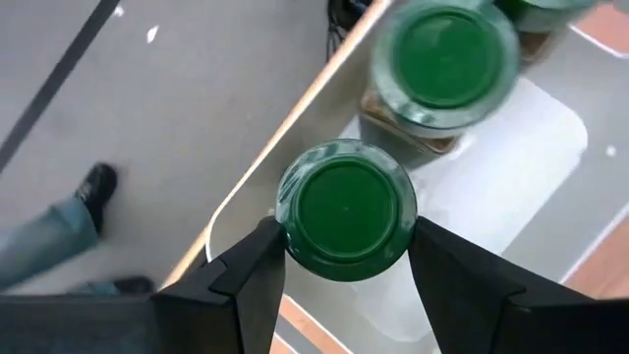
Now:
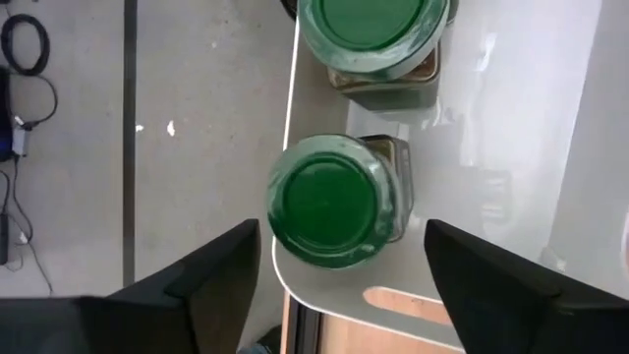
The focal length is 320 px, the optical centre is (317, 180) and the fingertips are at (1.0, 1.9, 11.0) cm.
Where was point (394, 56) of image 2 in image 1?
[426, 119]
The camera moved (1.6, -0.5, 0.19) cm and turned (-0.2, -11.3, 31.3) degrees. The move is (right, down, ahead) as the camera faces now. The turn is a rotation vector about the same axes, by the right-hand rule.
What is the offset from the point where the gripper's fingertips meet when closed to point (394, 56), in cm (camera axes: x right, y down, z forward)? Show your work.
Match in image 1: (426, 119)
Lens distortion: small
With the camera's turn undone = (426, 119) rotated by (0.2, 11.3, -31.3) degrees = (445, 44)
Parallax in x = 445 - 394 = 51 px
Pixels from centre = 445 - 317 = 128 px
Depth = (focal length × move right - pixels from centre × move ahead) / parallax = (320 × 1.6 - 128 × 0.19) / 51 = (512 - 24.32) / 51 = 487.68 / 51 = 9.6 cm
Right of the camera = (x - centre x) × depth / focal length = (394 - 317) × 9.6 / 320 = 2.3 cm
Down from the camera = (y - centre y) × depth / focal length = (56 - 180) × 9.6 / 320 = -3.7 cm
From the fingertips = (right, down, depth) - fingertips = (2.3, -3.7, 9.6) - (1.0, 1.9, 11.0) = (1.3, -5.6, -1.4) cm
Would the fingertips close on that exact spot? no
